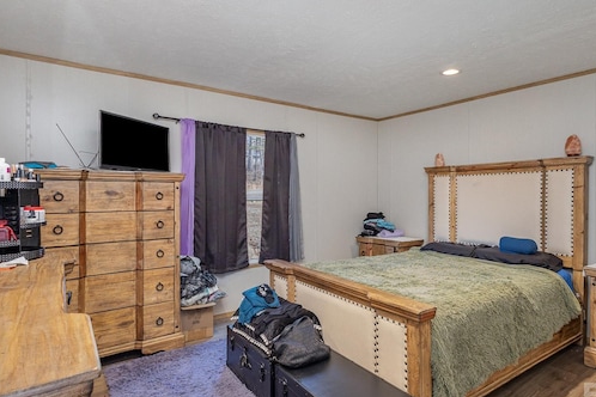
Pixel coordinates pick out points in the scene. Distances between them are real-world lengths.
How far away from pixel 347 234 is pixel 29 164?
358 cm

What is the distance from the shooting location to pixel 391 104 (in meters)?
4.40

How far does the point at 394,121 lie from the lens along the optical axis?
199 inches

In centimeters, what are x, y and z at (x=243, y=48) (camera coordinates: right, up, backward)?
(-41, 116, -281)

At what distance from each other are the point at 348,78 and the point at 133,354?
3.13 meters

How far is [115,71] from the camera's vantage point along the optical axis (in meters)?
3.43

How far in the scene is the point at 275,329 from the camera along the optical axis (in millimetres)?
2268

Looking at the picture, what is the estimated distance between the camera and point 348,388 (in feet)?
5.94

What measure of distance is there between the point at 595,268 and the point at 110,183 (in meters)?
3.93

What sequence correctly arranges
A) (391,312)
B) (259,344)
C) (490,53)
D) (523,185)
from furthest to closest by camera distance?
(523,185), (490,53), (259,344), (391,312)

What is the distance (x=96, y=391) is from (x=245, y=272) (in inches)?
73.5

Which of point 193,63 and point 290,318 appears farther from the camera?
point 193,63

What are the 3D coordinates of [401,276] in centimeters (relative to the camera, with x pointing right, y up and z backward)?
(83, -62, -278)

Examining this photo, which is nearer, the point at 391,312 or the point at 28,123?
the point at 391,312

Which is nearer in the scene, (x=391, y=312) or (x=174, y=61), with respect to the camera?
(x=391, y=312)

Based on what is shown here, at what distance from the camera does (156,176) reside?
10.3 ft

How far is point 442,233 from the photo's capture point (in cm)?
425

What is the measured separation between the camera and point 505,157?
3733 millimetres

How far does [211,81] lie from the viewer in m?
3.69

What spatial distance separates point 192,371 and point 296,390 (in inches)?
48.7

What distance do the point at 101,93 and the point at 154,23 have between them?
4.18 ft

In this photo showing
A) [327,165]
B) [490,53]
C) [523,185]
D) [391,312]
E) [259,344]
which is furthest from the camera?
[327,165]

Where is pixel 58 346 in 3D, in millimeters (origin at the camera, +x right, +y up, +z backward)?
(-490, -304, -778)
